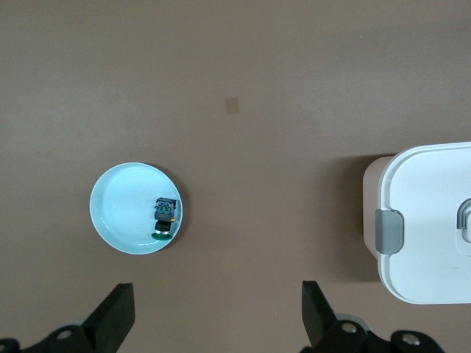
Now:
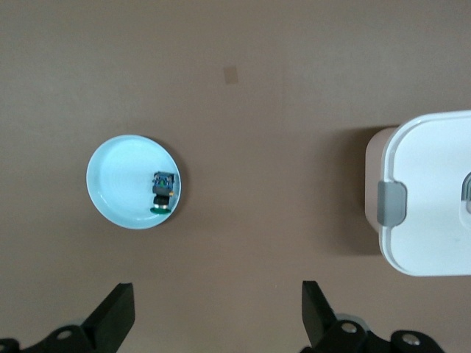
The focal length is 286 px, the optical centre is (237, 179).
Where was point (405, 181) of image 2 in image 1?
[402, 209]
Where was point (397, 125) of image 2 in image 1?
[393, 154]
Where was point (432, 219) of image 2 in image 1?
[429, 247]
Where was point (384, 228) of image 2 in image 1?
[383, 255]
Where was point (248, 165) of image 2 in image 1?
[248, 191]
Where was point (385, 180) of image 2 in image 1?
[382, 208]
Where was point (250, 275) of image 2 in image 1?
[250, 302]
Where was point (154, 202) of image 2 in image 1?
[156, 228]
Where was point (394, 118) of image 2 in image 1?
[390, 148]
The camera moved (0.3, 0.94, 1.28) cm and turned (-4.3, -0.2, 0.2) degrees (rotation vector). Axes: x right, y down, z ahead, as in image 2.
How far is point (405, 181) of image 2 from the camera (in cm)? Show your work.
Same point in image 1: (402, 209)
Lens distortion: small
Without the rotation = (402, 209) rotated by (4.3, 0.2, -0.2) degrees = (403, 187)
Shift in y = 187 - 181 = 6 px, too small to triangulate
Depth: about 38.6 cm
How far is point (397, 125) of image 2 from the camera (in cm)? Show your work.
Same point in image 1: (393, 154)
Lens distortion: small
Without the rotation = (393, 154) rotated by (4.3, 0.2, -0.2) degrees = (396, 132)
Shift in y = 132 - 125 = 7 px, too small to triangulate
Depth: about 52.1 cm
